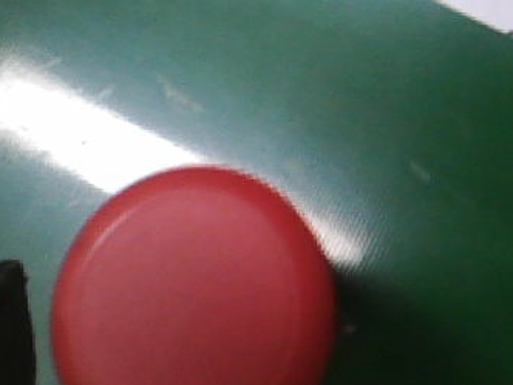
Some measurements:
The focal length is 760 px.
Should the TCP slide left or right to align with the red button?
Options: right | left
left
